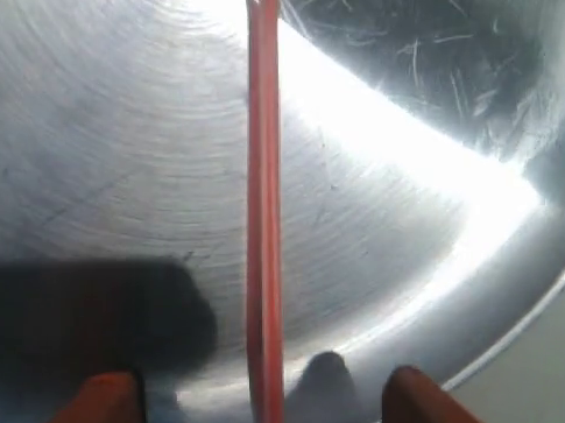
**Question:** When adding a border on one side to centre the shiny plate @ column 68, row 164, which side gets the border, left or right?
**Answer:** left

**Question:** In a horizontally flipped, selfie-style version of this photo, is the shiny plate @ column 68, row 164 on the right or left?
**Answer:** right

